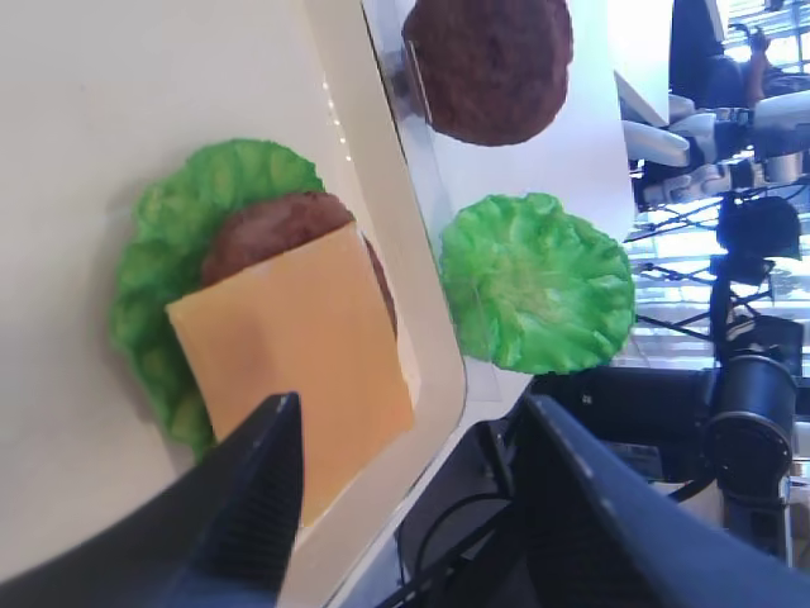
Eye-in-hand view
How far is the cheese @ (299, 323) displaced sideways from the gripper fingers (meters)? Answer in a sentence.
The off-center distance of the cheese @ (299, 323) from the gripper centerline is 0.037 m to the left.
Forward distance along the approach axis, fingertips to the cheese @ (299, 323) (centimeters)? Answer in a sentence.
The forward distance from the fingertips along the gripper's pointing direction to the cheese @ (299, 323) is 8.9 cm.
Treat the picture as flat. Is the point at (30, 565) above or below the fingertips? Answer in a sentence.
The point at (30, 565) appears below the fingertips in the picture.
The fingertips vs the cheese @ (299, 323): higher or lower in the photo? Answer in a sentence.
The fingertips are lower in the photo.
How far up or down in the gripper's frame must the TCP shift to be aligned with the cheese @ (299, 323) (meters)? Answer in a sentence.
The gripper's vertical error to the cheese @ (299, 323), expressed in its own frame, is 0.022 m down.
